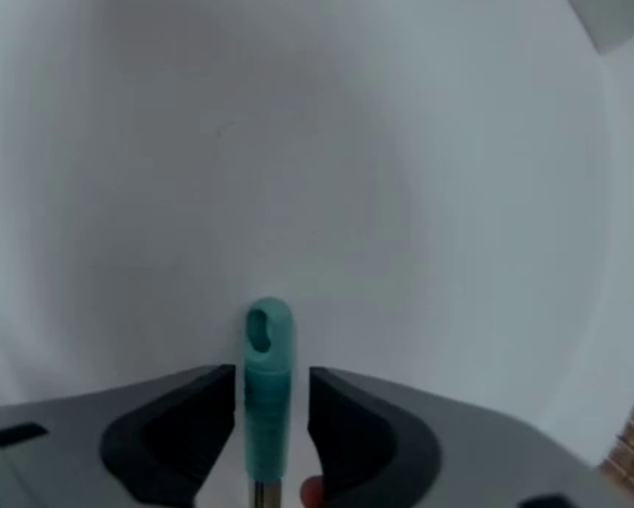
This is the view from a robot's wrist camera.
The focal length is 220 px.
Operator: Report the depth value at the white wall @ (273, 123). Measure in inches. Return JSON.
Robot: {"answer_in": 3.7}
Operator: Can you tell me which is farther away, pixel (375, 225) or pixel (182, 245)? Return JSON.
Robot: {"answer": "pixel (375, 225)"}
Operator: Measure how far pixel (105, 199) and the white wall @ (273, 123) are from each other. Measure in inches. Return JSON.
Robot: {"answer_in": 3.6}
Operator: Depth estimate for pixel (427, 305), please. Measure in inches. Return JSON.
Robot: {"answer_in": 5.4}
Operator: Estimate depth: pixel (313, 282). Measure in inches. Return JSON.
Robot: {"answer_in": 4.5}
